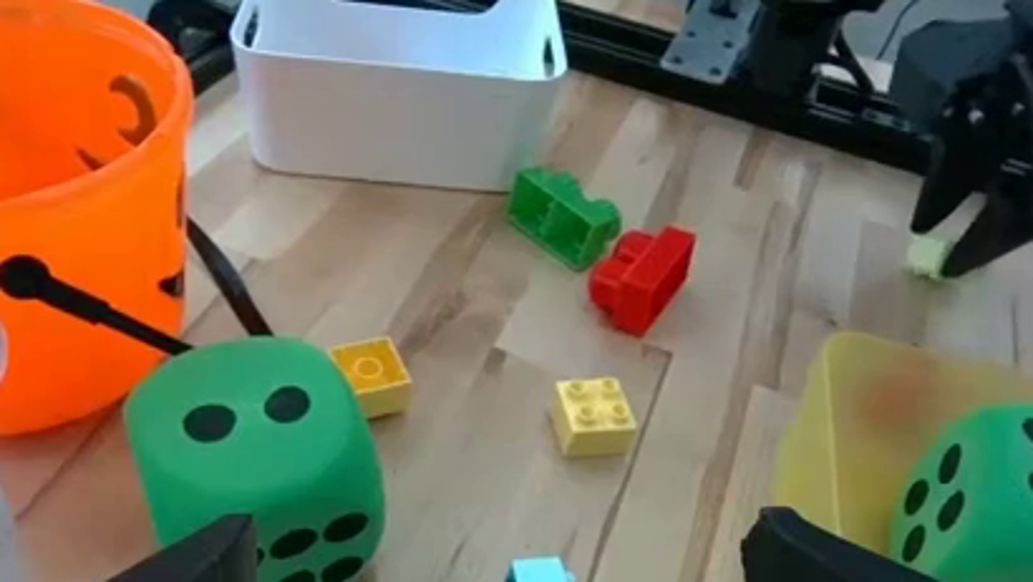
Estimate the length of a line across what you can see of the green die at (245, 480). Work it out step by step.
Actual size ~ 7.5 cm
Opposite edges: (152, 508), (372, 444)
Size in pixels = sqrt((372 - 152)**2 + (508 - 444)**2) = 229 px
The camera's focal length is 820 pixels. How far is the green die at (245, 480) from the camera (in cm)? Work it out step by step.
Distance from the camera = focal length * actual size / size in pixels = 820 * 7.5 / 229 = 26.9 cm
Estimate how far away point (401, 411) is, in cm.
39.5
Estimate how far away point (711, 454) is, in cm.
39.5
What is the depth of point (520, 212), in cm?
49.6
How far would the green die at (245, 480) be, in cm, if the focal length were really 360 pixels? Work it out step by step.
Distance from the camera = focal length * actual size / size in pixels = 360 * 7.5 / 229 = 11.8 cm
